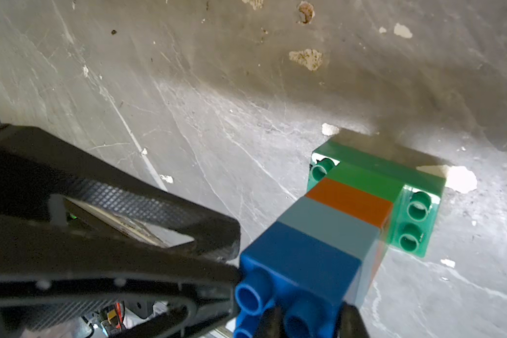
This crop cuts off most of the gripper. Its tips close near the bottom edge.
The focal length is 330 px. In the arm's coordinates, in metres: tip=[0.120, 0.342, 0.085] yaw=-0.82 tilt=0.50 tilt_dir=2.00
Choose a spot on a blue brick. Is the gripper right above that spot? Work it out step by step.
Blue brick: at (300, 276)
Going straight down, the gripper lands at: (305, 324)
Offset right in the image ≈ -0.001 m
Offset up in the image ≈ 0.015 m
Image right, in the arm's axes = (cos(yaw), sin(yaw)) = (cos(-0.82), sin(-0.82)) = (0.682, -0.731)
Image up, in the arm's axes = (-sin(yaw), cos(yaw)) = (0.731, 0.682)
Move = offset right * image right + offset up * image up = -0.001 * (0.682, -0.731) + 0.015 * (0.731, 0.682) = (0.010, 0.011) m
Goal = tip + move = (0.120, 0.342) + (0.010, 0.011) = (0.130, 0.353) m
Length of the move = sqrt(0.010^2 + 0.011^2) = 0.015 m
Lined up (within 0.02 m)? 0.015 < 0.02, so yes
